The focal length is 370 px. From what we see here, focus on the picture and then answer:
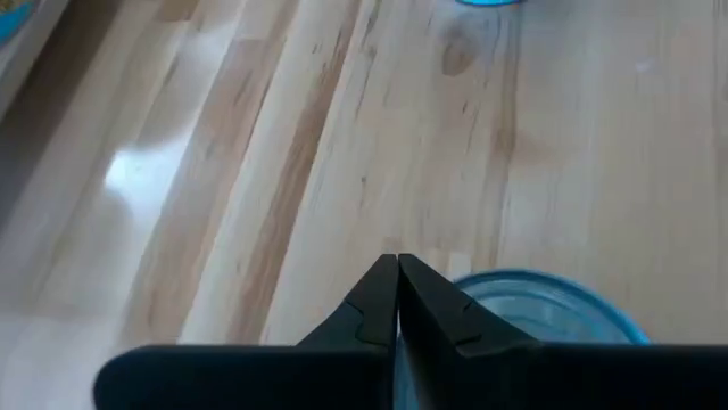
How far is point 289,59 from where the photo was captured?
0.227 metres

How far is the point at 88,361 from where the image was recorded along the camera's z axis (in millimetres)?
194

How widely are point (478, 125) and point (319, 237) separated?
0.096 metres

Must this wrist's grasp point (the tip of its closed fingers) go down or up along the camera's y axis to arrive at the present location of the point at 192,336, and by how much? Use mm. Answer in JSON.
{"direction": "down", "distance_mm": 45}

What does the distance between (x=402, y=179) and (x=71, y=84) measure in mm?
273

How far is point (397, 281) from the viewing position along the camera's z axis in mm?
85

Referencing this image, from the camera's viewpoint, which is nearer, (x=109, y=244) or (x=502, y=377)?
(x=502, y=377)

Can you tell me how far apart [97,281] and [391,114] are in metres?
0.192

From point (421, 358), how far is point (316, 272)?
106mm

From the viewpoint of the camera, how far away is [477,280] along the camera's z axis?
0.128 meters

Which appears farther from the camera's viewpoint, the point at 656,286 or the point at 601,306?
the point at 656,286

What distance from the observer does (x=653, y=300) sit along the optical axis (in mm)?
138

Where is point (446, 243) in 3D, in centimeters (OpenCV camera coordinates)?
(3.6, 1.6, 16.6)

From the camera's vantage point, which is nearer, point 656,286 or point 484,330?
point 484,330

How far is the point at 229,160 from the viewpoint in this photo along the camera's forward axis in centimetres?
21.4

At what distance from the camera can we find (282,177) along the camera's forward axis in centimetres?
20.0

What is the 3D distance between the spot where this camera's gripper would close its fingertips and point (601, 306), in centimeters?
6.5

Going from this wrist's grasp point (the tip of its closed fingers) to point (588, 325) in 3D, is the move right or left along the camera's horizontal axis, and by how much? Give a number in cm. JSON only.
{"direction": "right", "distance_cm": 6.0}

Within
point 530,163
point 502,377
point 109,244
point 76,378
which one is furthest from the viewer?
point 109,244

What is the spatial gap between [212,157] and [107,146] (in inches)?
3.45

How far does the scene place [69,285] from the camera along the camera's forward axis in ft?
0.704

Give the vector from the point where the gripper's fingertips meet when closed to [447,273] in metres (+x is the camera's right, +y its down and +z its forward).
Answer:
(0.025, 0.010, 0.052)

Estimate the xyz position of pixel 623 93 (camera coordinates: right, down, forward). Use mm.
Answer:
(118, -52, 167)

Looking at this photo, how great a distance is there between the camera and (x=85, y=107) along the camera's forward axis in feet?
0.867

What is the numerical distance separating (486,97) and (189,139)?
176 millimetres

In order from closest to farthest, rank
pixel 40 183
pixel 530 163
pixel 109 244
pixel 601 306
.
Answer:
pixel 601 306 → pixel 530 163 → pixel 109 244 → pixel 40 183

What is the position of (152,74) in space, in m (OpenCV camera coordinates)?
(-0.150, -0.094, 0.257)
